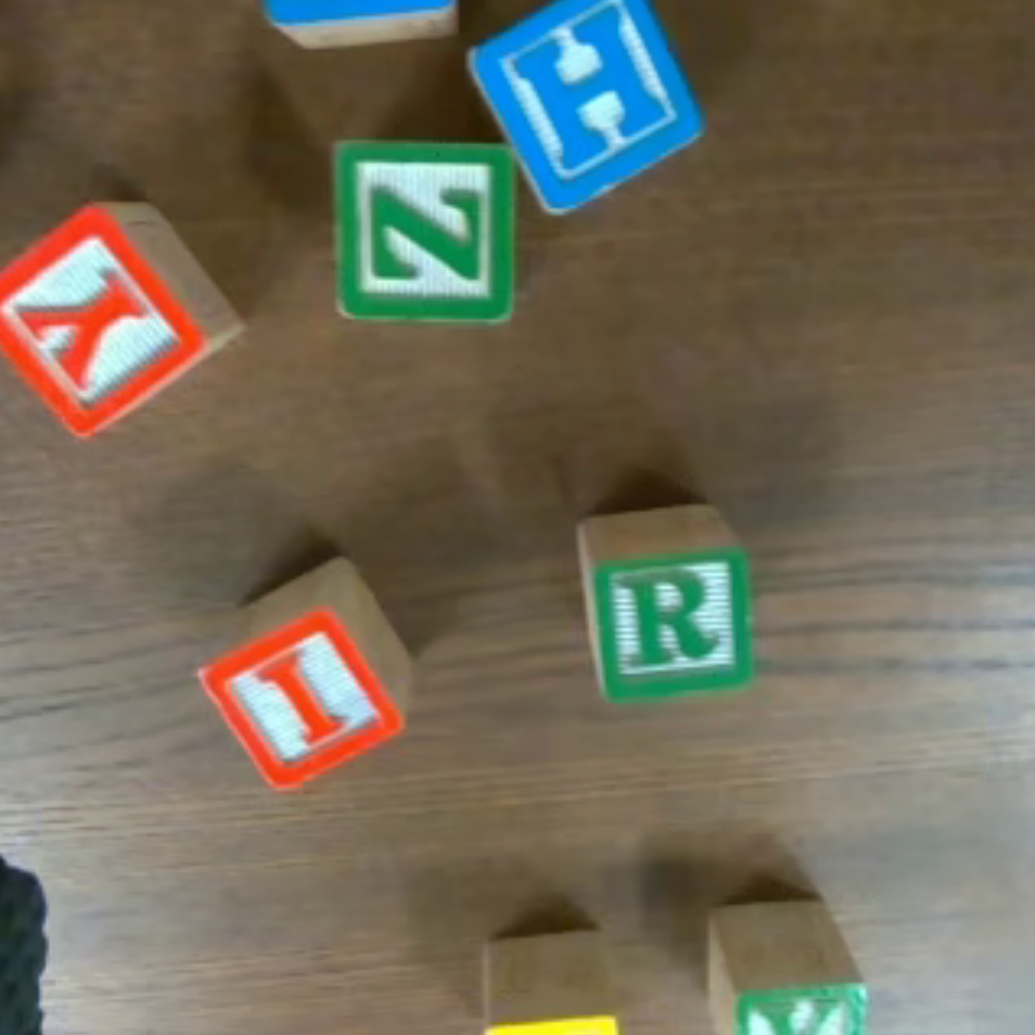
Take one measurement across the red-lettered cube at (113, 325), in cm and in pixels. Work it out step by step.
Real size ≈ 3.1 cm
Edges: (48, 238), (161, 389)
Size in pixels = √((161 - 48)² + (389 - 238)²) = 189 px
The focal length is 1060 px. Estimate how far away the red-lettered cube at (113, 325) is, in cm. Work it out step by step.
Depth = focal length × real size / size in pixels = 1060 × 3.1 / 189 = 17.4 cm
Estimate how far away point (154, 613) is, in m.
0.231
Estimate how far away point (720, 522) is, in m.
0.217
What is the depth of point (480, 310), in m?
0.186
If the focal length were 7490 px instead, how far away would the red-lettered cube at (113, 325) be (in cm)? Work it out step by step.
Depth = focal length × real size / size in pixels = 7490 × 3.1 / 189 = 122.9 cm
